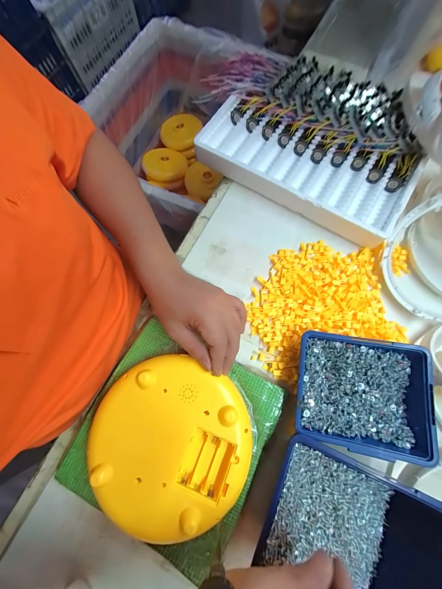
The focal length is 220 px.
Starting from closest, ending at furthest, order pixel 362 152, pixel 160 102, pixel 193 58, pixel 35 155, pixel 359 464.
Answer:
pixel 35 155 < pixel 359 464 < pixel 362 152 < pixel 193 58 < pixel 160 102

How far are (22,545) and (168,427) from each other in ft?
0.764

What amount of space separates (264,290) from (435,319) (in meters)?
0.238

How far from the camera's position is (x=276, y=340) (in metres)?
0.308

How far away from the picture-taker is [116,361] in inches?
11.99

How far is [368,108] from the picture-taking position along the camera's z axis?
1.189ft

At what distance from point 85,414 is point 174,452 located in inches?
5.70

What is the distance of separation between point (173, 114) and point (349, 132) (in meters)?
0.910

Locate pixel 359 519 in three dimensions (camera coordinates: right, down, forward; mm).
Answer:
(146, 237, 225)

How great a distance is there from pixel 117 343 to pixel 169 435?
0.136m

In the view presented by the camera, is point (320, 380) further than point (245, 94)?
No

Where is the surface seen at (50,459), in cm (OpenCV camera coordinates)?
(-22.1, 21.5, 28.6)

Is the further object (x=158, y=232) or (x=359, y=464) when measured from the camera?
(x=158, y=232)

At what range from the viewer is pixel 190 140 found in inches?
37.39

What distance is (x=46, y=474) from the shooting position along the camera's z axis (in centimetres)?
28.0

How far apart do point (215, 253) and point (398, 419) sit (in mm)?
319

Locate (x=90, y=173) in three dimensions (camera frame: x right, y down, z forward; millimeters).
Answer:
(-166, -152, 283)

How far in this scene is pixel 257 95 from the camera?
0.393 meters

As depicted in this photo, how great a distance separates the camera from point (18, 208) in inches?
6.43

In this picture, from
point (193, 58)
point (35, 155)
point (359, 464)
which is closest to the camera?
point (35, 155)

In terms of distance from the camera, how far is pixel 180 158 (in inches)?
37.99

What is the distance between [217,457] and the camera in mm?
241

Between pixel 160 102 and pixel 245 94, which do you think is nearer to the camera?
pixel 245 94
